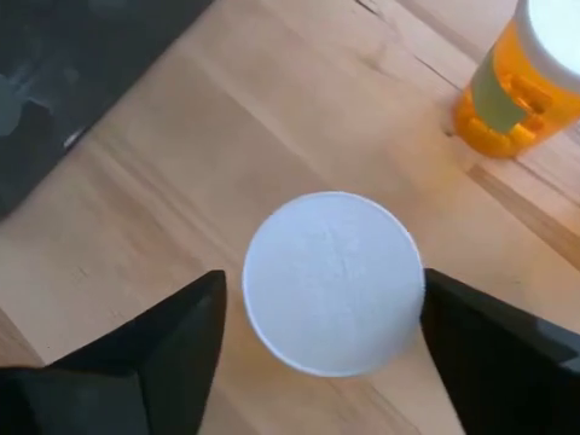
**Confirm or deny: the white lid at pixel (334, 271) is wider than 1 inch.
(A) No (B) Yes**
B

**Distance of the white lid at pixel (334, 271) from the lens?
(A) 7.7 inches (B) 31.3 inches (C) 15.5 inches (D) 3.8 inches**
D

